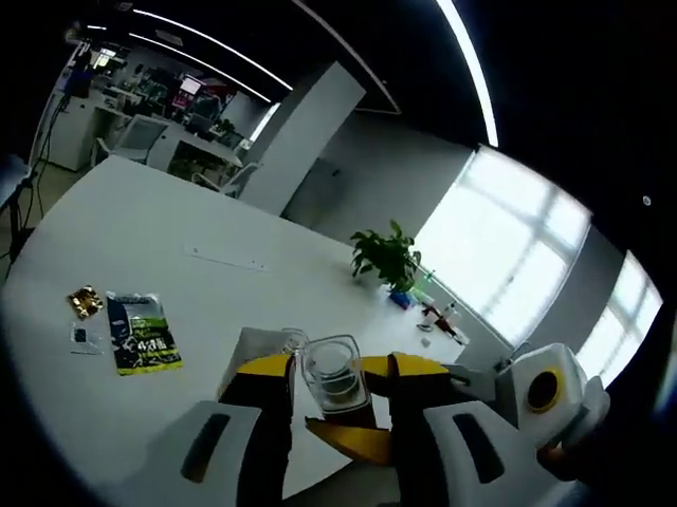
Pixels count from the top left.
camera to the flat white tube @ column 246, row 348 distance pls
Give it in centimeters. Approx. 19.9 centimeters.
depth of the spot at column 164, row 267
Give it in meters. Approx. 0.386 meters.
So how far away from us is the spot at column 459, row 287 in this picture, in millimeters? Approx. 2229 millimeters.
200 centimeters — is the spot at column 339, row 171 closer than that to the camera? No.
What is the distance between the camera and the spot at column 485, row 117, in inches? Approx. 63.5 inches.
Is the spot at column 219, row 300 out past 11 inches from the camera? Yes.
